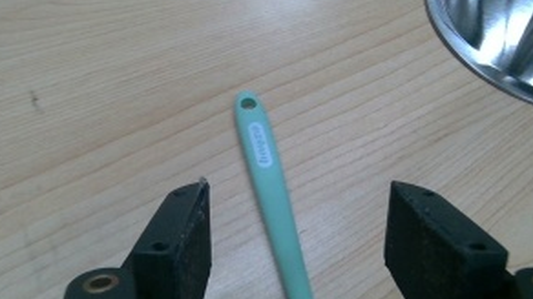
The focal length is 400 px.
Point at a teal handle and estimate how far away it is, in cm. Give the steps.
Position in the image: (252, 124)
Edge pixels: (259, 207), (289, 198)
Size in pixels = √((289 − 259)² + (207 − 198)²) = 31 px
Actual size ≈ 1.3 cm
Distance from the camera = focal length × actual size ÷ size in pixels = 400 × 1.3 ÷ 31 = 16.8 cm
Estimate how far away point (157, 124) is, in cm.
19.2
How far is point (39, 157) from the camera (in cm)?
18.2
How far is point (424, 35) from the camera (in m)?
0.23
